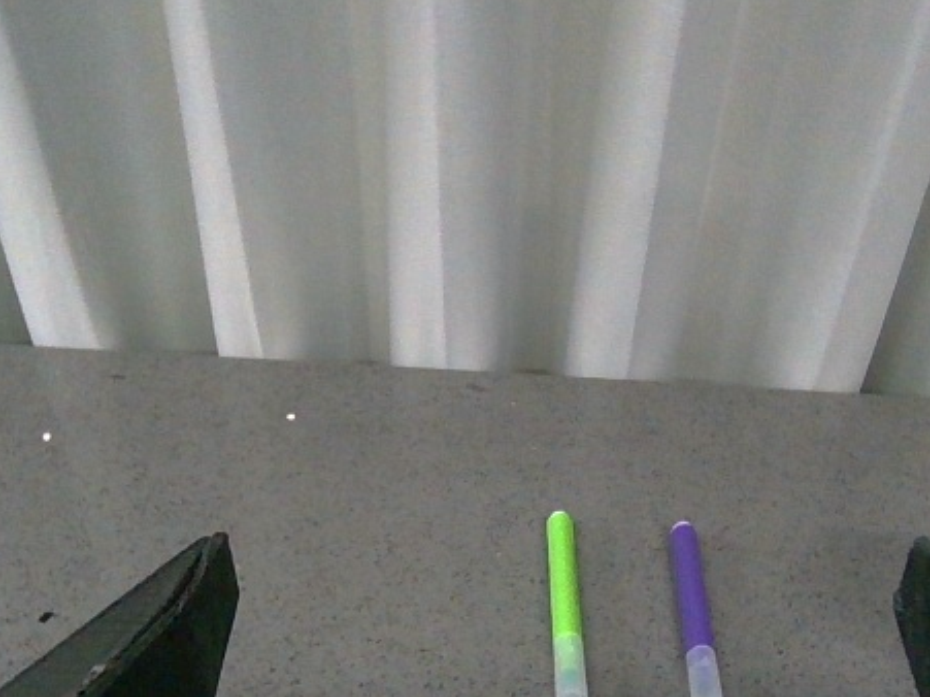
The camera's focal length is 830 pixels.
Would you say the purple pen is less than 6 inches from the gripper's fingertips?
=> No
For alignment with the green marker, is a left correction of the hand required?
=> No
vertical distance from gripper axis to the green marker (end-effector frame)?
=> 9.9 inches down
